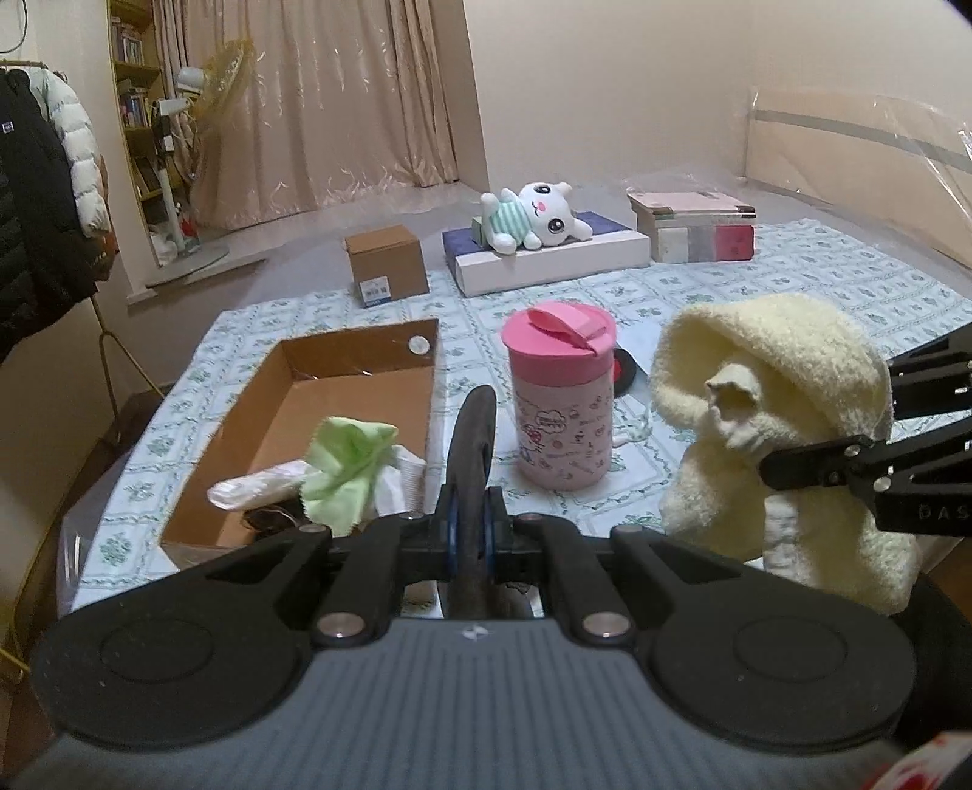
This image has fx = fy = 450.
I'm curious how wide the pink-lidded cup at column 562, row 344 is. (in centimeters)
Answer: 7.8 centimeters
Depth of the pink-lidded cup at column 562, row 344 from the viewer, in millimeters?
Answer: 322 millimeters
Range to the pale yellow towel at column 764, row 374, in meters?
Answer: 0.164 meters
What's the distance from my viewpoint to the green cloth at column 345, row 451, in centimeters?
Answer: 33.1 centimeters
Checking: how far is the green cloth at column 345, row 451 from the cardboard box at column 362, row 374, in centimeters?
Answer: 25.1 centimeters
